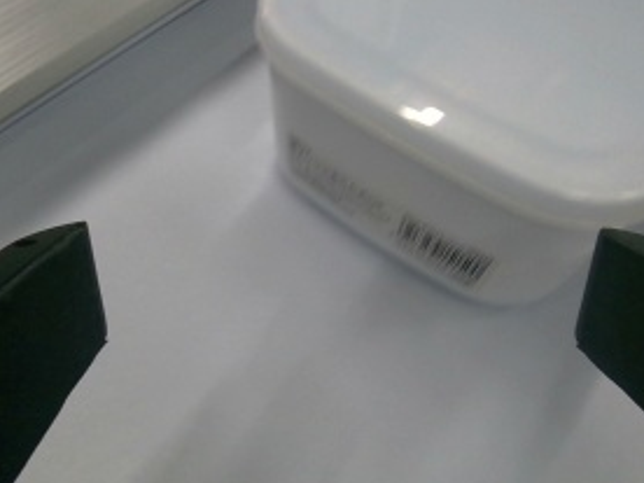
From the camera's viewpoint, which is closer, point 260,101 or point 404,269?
point 404,269

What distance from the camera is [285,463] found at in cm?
13.2

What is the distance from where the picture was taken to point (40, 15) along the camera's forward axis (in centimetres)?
20.0

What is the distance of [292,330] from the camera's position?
152 mm

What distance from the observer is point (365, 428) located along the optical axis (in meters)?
0.139

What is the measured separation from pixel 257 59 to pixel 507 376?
156 millimetres

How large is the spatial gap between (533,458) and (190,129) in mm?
157

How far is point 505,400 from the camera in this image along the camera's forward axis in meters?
0.146

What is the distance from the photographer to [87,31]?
0.196 metres

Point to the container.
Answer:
(512, 106)

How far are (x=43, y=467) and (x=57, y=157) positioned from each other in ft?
0.350

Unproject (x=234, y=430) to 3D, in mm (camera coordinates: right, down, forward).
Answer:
(-24, 52, 136)

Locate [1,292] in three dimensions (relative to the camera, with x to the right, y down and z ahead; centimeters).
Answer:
(-4.4, 0.7, 6.7)

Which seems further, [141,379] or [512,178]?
[141,379]

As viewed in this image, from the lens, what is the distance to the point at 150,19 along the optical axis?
212mm

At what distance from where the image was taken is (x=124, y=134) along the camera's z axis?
0.188m

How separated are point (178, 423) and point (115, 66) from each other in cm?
14.8

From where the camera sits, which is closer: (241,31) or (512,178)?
(512,178)
